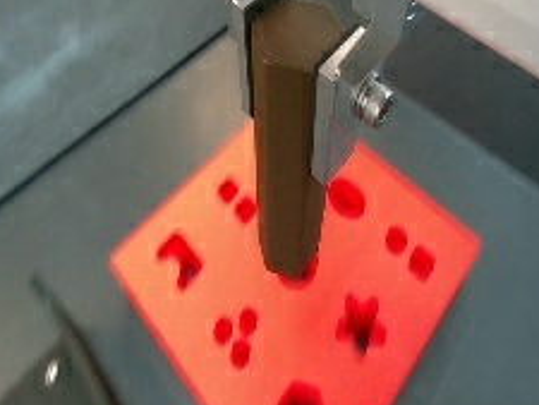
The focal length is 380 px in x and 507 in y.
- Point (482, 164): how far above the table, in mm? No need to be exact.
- 0 mm.
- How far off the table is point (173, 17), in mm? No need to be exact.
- 34 mm.
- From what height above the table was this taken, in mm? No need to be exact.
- 323 mm.
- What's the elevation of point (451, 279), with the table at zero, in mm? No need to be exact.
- 48 mm.
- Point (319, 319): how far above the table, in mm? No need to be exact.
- 48 mm.
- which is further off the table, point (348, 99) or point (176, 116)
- Point (348, 99).
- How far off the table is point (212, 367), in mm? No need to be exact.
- 48 mm.
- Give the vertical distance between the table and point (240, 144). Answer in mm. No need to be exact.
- 49 mm.
